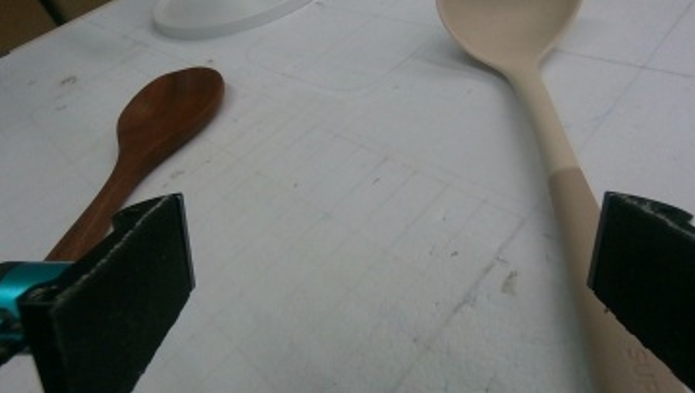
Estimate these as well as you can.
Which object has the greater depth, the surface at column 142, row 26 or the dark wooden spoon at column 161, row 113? The surface at column 142, row 26.
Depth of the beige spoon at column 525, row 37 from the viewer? 10.2 inches.
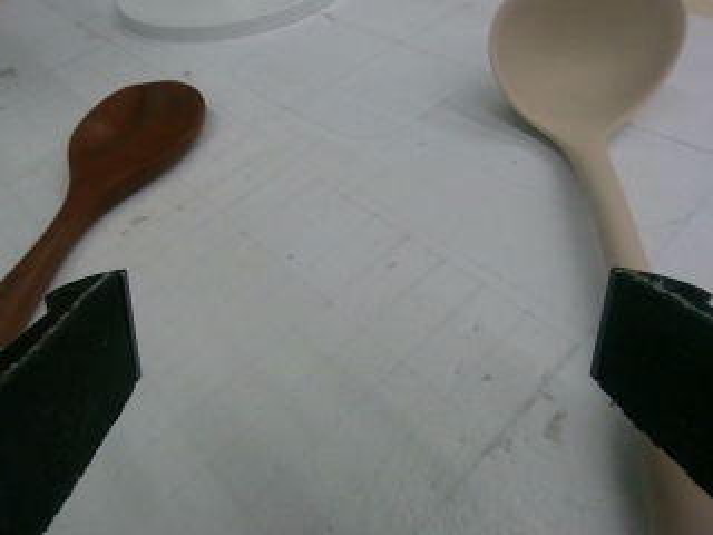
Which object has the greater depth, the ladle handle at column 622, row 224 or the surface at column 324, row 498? The ladle handle at column 622, row 224.
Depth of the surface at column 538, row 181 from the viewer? 9.2 inches.
